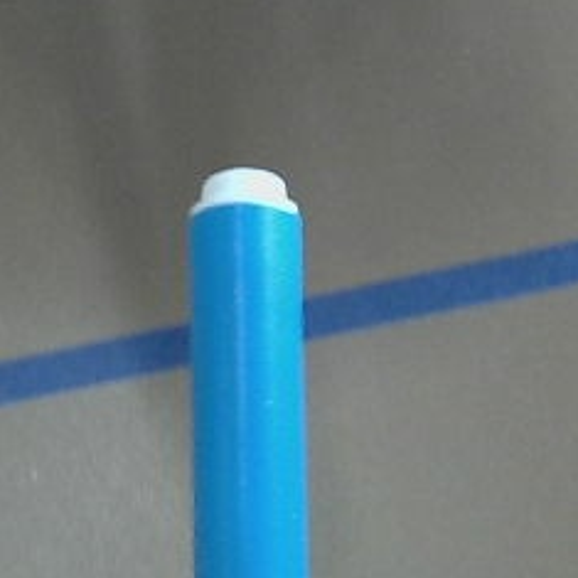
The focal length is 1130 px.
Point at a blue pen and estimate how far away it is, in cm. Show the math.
Pixel: (244, 227)
Edge pixels: (194, 553), (305, 550)
Size in pixels = √((305 - 194)² + (553 - 550)²) = 111 px
Real size ≈ 1.4 cm
Distance from the camera = focal length · real size / size in pixels = 1130 · 1.4 / 111 = 14.3 cm
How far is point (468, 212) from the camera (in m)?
0.251
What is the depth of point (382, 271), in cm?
25.4
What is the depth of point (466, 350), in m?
0.260
